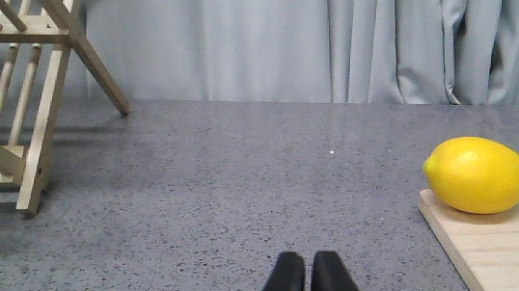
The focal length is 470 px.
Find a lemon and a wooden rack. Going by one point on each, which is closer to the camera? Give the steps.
Lemon: at (477, 174), depth ≈ 37.5 cm
Wooden rack: at (24, 164), depth ≈ 42.2 cm
Compare the depths: 37.5 < 42.2
Closer to the camera: lemon
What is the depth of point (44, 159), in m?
0.444
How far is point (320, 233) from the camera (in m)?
0.411
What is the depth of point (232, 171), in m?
0.519
